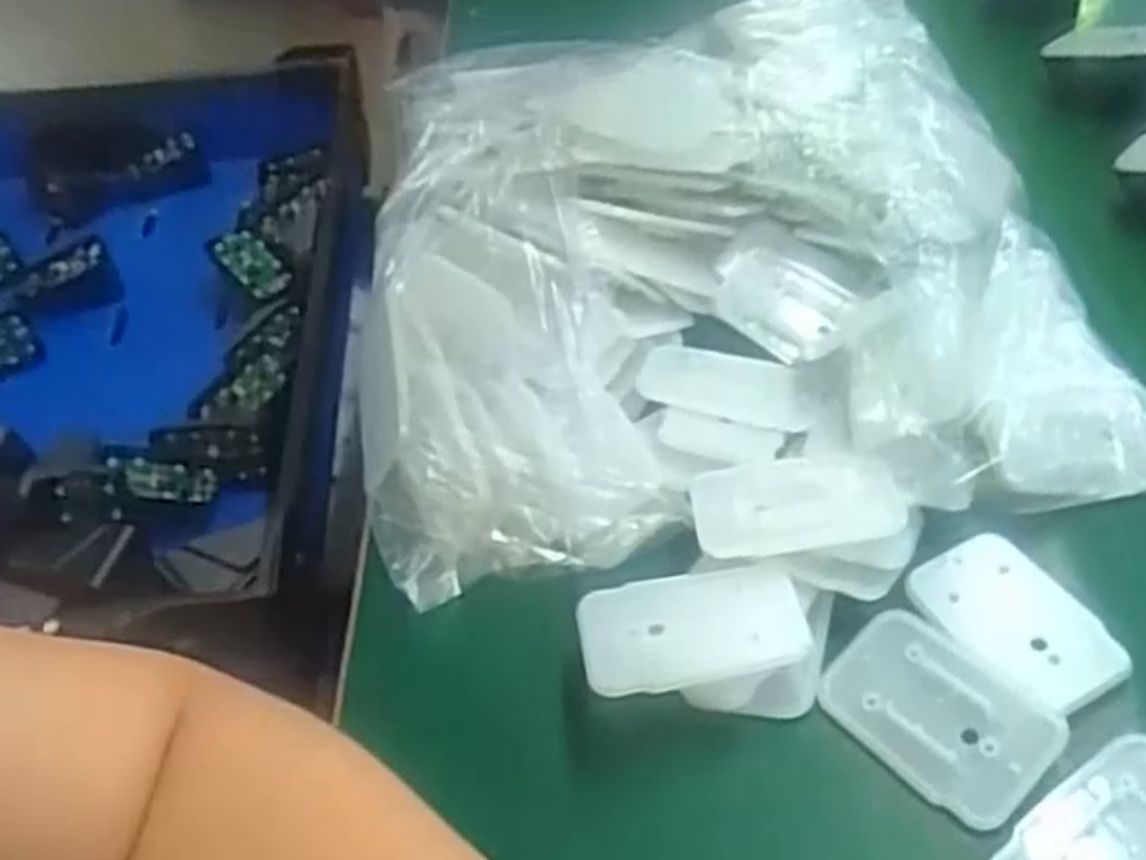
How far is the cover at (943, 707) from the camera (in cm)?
33.5
